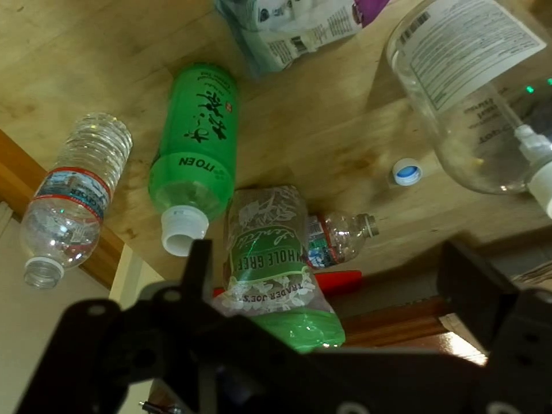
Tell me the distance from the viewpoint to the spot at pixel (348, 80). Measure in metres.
0.423 m
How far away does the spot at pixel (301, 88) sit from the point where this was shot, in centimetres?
42.5 cm
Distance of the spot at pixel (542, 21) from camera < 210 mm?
No
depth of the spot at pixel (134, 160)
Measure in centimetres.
47.6 cm
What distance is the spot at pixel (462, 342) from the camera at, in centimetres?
46.6 cm
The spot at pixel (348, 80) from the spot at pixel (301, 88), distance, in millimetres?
47 mm
